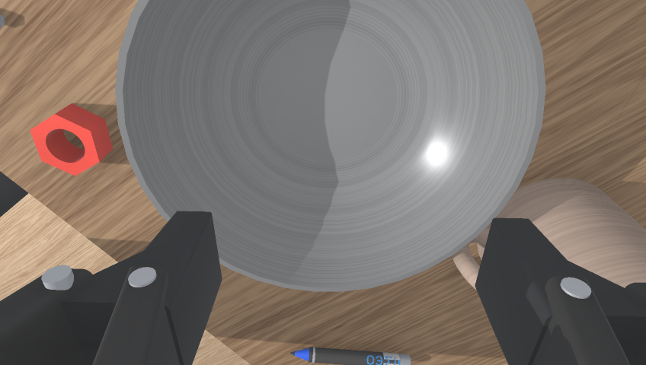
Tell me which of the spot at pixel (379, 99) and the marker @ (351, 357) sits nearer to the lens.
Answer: the spot at pixel (379, 99)
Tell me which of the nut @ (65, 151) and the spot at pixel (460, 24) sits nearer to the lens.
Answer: the spot at pixel (460, 24)
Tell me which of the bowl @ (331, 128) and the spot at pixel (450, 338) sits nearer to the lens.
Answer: the bowl @ (331, 128)
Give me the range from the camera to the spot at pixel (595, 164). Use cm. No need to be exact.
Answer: 25 centimeters
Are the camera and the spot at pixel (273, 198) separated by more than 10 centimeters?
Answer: yes
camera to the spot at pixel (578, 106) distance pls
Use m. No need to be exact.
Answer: 0.23 meters
